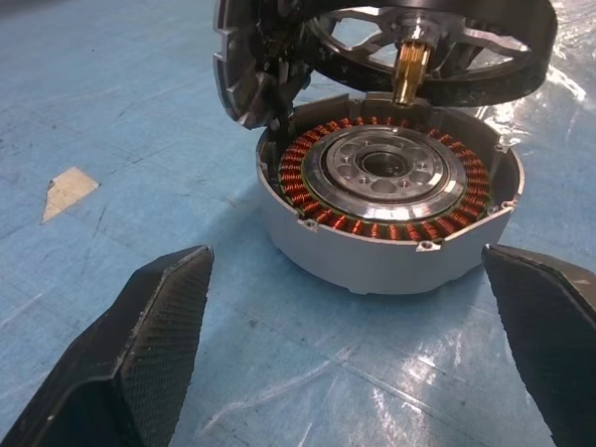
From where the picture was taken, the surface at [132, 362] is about 6 cm away.
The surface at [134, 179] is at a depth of 19 cm.
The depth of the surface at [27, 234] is 17 cm.
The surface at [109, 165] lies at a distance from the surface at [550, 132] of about 24 cm.
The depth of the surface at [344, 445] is 11 cm.
